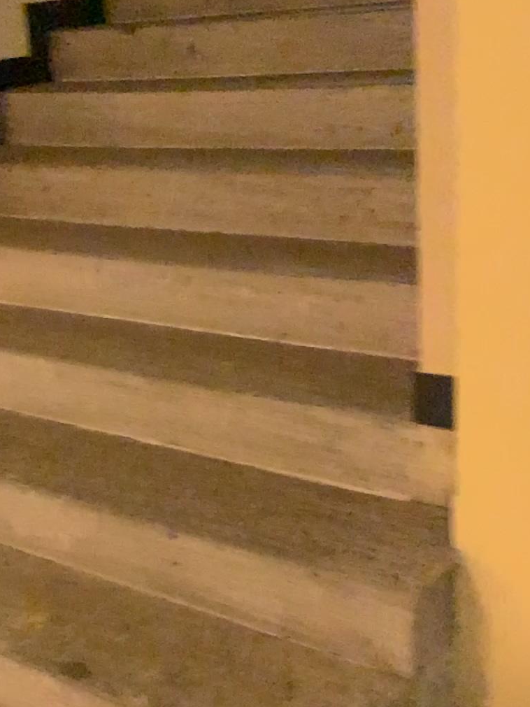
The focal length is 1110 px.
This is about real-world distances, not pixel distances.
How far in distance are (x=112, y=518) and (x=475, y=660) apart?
0.71 meters

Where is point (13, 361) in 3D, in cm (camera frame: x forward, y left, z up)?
(261, 60, -2)

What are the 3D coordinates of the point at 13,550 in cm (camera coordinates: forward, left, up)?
(228, 53, -41)

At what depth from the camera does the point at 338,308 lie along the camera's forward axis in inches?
93.3

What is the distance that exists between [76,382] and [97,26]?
1817 millimetres

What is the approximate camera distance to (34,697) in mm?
1898

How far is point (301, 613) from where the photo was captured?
188cm

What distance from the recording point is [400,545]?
1.92 metres

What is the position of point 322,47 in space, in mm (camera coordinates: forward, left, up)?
(3221, -159, 859)

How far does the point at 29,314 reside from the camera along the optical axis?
2.84 metres

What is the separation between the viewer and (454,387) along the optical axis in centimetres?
193

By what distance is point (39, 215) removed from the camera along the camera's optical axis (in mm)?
3166

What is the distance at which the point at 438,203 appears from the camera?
1808mm

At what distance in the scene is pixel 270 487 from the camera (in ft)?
7.04

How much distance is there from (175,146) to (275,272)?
723 mm
